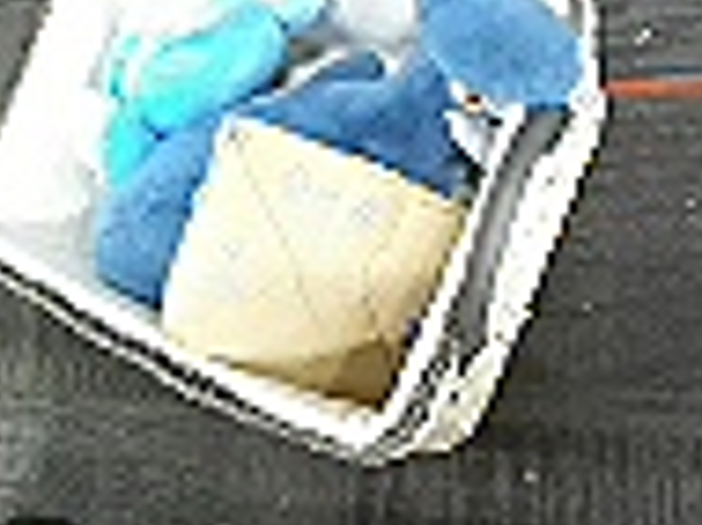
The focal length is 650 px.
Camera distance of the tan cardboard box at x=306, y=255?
0.362 meters.
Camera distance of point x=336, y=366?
0.388 meters.
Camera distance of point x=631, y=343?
0.448 meters.
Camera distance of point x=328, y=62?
0.544 meters.
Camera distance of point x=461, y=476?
0.471 meters.
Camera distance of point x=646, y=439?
0.433 meters.
